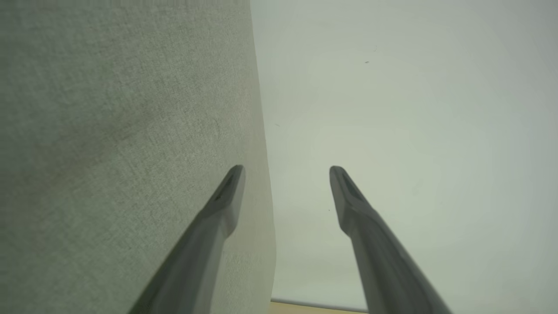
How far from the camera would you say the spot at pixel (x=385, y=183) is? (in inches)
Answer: Depth: 29.4 inches.
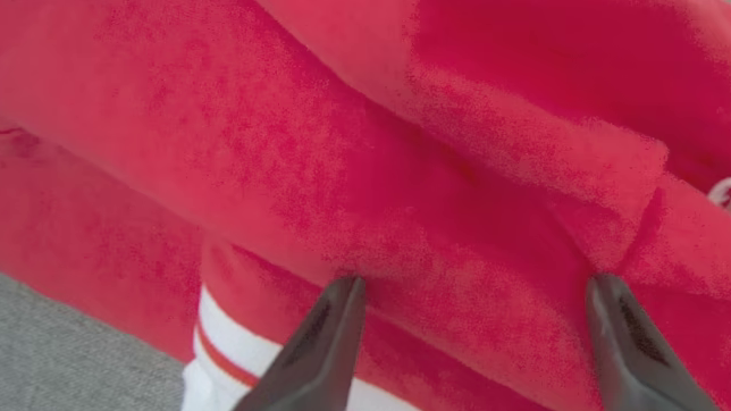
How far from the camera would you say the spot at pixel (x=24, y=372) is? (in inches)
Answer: Depth: 6.9 inches.
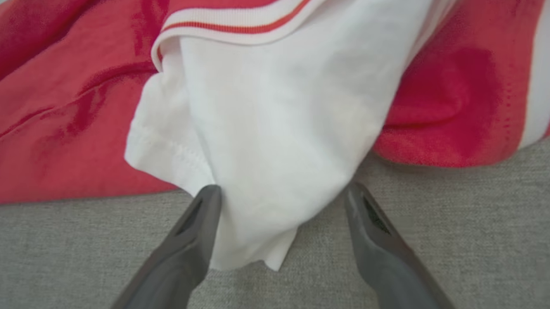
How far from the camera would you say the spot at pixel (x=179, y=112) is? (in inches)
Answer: Depth: 5.7 inches.
